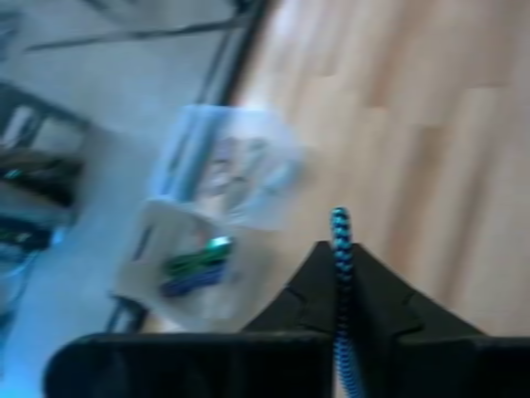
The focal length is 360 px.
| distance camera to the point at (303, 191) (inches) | 18.2 |
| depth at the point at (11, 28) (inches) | 138.6 |
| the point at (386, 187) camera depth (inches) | 15.6 |
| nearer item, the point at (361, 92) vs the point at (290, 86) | point at (361, 92) |
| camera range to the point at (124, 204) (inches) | 86.0 |
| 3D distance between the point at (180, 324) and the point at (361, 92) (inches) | 14.7 |
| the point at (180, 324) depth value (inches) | 17.8 |
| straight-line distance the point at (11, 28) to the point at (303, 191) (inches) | 163.5 |
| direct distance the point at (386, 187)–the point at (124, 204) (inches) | 79.7 |
